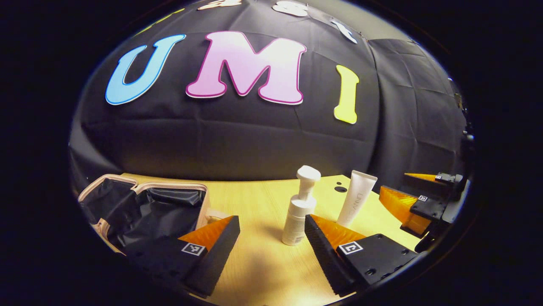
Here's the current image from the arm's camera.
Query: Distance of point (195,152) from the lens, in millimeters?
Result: 375 mm from the camera.
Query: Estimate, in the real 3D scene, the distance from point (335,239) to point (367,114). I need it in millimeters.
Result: It's about 672 mm.
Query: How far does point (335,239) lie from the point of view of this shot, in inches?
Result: It's 3.1 in away.
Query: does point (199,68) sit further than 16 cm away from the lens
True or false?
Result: True
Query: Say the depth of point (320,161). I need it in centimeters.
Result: I'd estimate 51.0 cm.
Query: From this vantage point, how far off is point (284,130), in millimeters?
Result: Looks like 415 mm.
